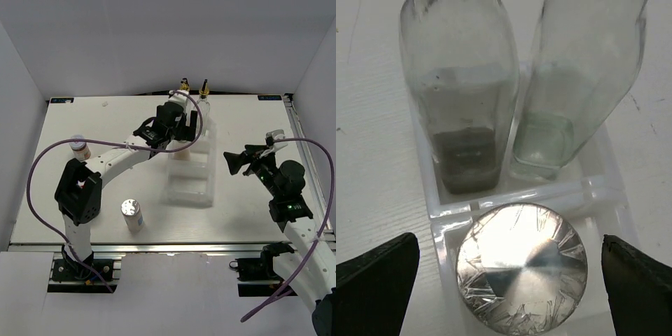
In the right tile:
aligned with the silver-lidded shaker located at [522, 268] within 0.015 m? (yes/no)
No
